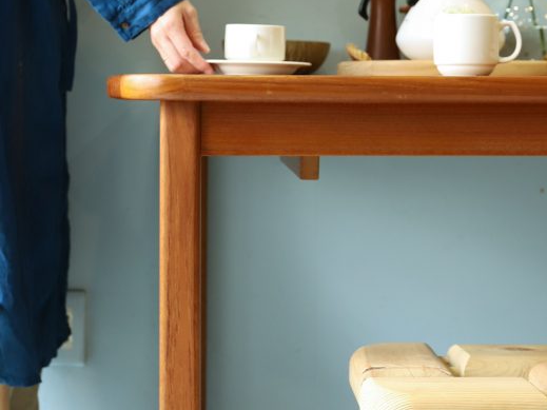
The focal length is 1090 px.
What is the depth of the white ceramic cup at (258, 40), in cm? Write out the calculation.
Endpoints: (223, 42), (286, 43)
Physical size: about 7.3 cm
Size in the image = sqrt((286 - 223)^2 + (43 - 42)^2) = 63 px
Distance = focal length * physical size / size in the image = 1090 * 7.3 / 63 = 126.3 cm
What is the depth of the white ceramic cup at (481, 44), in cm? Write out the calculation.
Endpoints: (433, 44), (522, 44)
Physical size: about 10.0 cm
Size in the image = 522 - 433 = 89 px
Distance = focal length * physical size / size in the image = 1090 * 10.0 / 89 = 122.5 cm
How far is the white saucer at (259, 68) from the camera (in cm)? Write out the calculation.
Endpoints: (212, 67), (309, 69)
Physical size: about 11.1 cm
Size in the image = sqrt((309 - 212)^2 + (69 - 67)^2) = 97 px
Distance = focal length * physical size / size in the image = 1090 * 11.1 / 97 = 124.7 cm
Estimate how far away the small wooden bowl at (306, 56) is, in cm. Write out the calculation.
Endpoints: (285, 54), (329, 54)
Physical size: about 6.8 cm
Size in the image = 329 - 285 = 44 px
Distance = focal length * physical size / size in the image = 1090 * 6.8 / 44 = 168.5 cm
